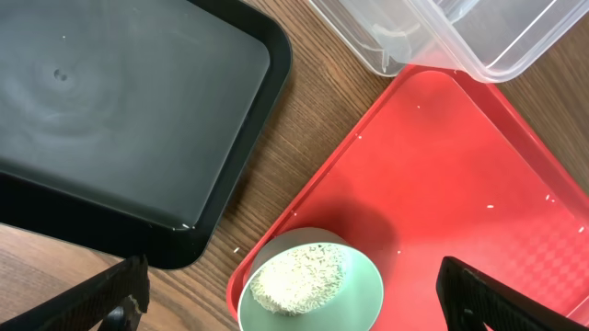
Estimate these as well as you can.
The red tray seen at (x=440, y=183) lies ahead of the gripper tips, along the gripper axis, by 17.2 centimeters.
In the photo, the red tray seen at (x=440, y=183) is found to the right of the gripper.
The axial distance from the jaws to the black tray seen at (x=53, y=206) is 10.8 centimeters.
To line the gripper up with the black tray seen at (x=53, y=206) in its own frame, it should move 17.5 centimeters to the left and 4.8 centimeters down.
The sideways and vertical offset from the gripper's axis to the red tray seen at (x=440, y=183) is 13.5 centimeters to the right and 6.4 centimeters down.
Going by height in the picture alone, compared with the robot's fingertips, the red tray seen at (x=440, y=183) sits higher.
